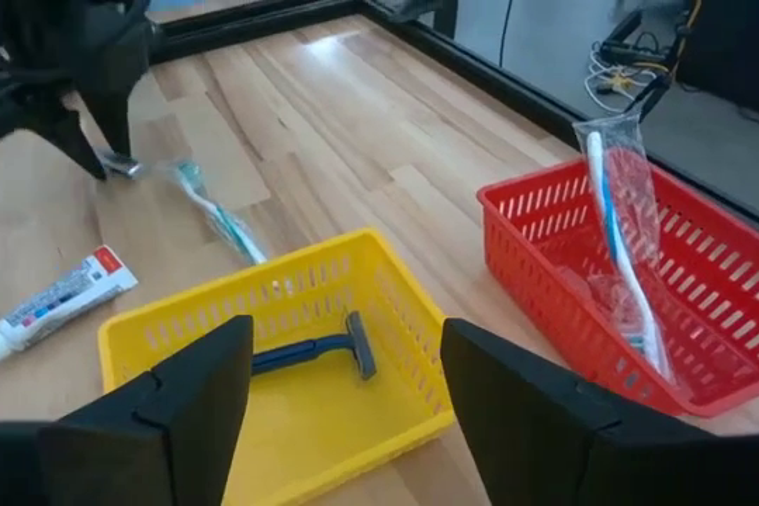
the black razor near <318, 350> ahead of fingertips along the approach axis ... 0.121 meters
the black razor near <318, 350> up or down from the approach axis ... Down
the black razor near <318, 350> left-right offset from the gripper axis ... Left: 0.009 meters
